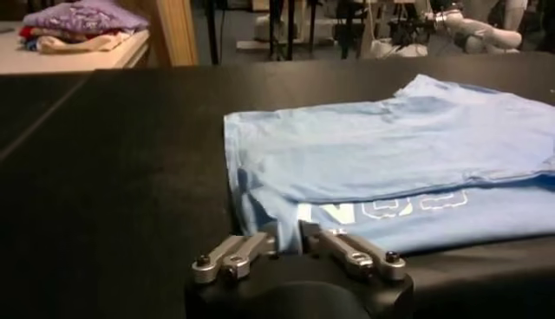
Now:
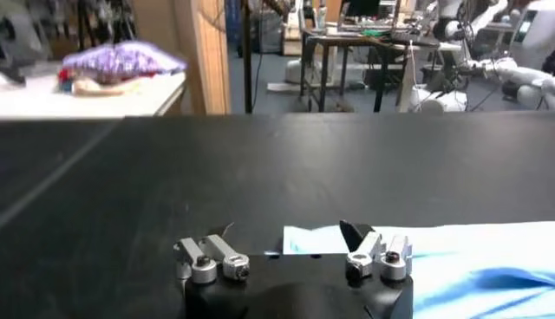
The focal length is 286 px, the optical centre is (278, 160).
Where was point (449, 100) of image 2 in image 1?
[410, 53]
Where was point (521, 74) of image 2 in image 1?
[465, 25]
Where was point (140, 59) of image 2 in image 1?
[101, 15]
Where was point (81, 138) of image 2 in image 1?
[58, 89]
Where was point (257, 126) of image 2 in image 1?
[216, 74]
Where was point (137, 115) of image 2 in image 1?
[107, 68]
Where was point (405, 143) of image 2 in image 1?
[337, 83]
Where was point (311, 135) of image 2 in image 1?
[261, 80]
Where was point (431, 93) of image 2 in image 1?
[392, 46]
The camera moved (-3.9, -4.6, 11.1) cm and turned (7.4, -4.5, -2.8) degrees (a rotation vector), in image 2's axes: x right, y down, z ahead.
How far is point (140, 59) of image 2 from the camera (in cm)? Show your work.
Match in image 1: (101, 15)
Lens distortion: small
With the camera's turn undone = (101, 15) rotated by (-7.4, 4.5, 2.8) degrees = (145, 57)
Parallax in x = 145 - 140 = 5 px, too small to triangulate
Depth by eye ≈ 74.7 cm
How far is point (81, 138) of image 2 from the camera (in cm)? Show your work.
Match in image 1: (58, 89)
Lens distortion: small
With the camera's turn undone = (58, 89) rotated by (-7.4, 4.5, 2.8) degrees = (99, 121)
Parallax in x = 99 - 81 = 18 px
Pixels from centre = 99 - 278 = -179 px
Depth = (focal length · move right - pixels from centre · move ahead) / parallax = (286 · (-3.9) - (-179) · 11.1) / 18 = (-1115.4 - (-1986.9)) / 18 = 871.5 / 18 = 48.4 cm
